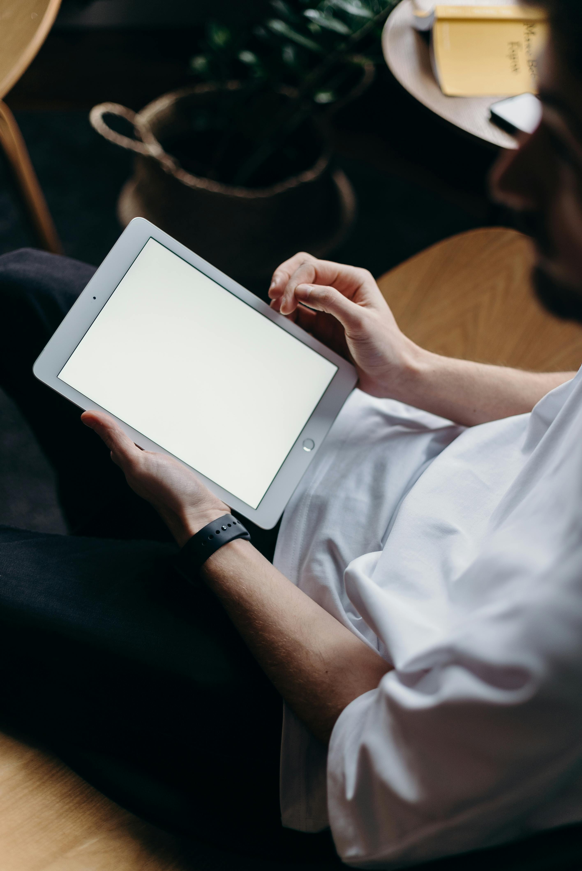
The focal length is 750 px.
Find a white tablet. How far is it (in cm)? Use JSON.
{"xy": [199, 372], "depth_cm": 57.6}
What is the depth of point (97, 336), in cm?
54.8
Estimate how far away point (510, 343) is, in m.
0.70
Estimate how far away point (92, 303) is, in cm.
54.6
